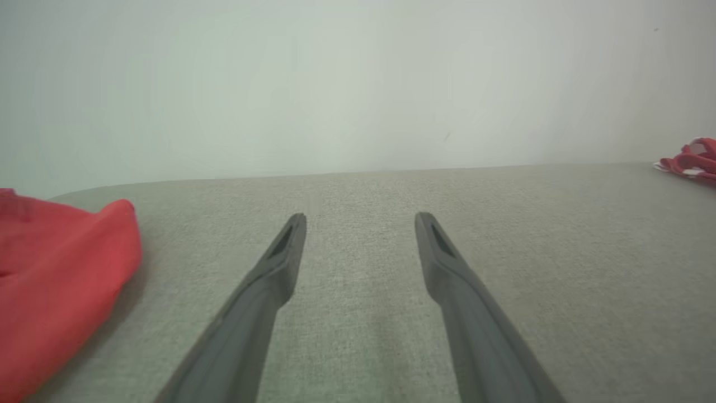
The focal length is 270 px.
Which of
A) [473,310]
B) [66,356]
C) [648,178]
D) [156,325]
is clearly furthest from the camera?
[648,178]

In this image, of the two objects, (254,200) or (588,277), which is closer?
(588,277)

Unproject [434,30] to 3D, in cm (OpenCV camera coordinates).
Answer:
(12.1, -29.2, 42.4)

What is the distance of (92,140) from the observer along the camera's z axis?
44.0 centimetres

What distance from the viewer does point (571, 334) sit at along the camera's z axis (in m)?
0.15

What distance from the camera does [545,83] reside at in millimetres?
486

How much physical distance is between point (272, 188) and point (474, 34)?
1.346ft

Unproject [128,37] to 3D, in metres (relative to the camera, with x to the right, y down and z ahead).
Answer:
(-0.340, -0.260, 0.378)

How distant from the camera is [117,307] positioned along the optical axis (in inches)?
6.52

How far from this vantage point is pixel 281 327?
0.15 meters

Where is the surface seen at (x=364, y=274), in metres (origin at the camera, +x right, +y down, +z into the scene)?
(0.004, 0.042, 0.187)

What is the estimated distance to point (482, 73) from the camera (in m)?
0.47

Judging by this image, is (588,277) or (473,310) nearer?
(473,310)

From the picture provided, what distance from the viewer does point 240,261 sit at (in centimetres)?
19.9

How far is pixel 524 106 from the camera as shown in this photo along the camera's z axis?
1.655ft

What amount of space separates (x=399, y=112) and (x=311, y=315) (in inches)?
16.36

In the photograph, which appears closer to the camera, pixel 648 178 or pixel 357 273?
pixel 357 273

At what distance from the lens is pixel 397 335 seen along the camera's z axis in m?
0.15

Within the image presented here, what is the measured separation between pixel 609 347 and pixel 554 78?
51.9 centimetres

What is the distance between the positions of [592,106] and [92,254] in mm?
765

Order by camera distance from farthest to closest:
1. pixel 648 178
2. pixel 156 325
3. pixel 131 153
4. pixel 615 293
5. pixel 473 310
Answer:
pixel 131 153 > pixel 648 178 > pixel 615 293 > pixel 156 325 > pixel 473 310

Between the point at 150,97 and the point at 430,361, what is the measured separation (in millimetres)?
536

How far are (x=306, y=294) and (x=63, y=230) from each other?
0.647ft
